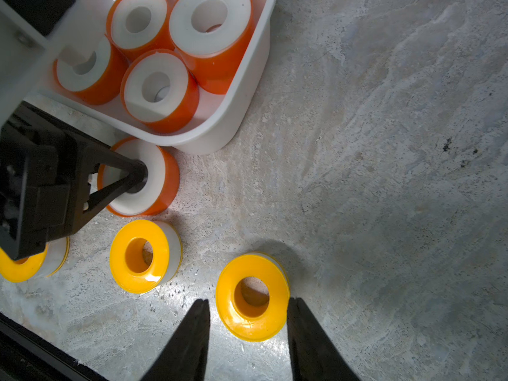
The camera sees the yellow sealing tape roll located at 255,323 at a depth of 15.7cm.
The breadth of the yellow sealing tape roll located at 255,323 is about 5.6cm.
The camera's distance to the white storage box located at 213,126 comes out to 14.4cm.
